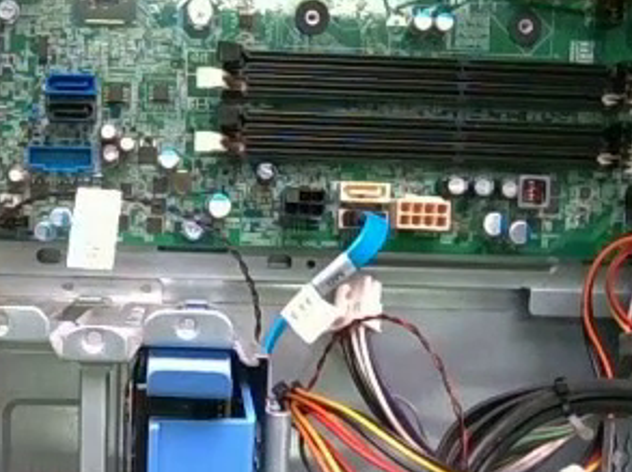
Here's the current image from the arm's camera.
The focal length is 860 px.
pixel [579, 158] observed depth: 319 mm.
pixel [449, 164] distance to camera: 314 mm.
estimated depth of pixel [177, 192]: 298 mm.
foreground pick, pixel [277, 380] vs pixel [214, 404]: Pixel [214, 404].
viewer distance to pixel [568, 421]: 314 mm.
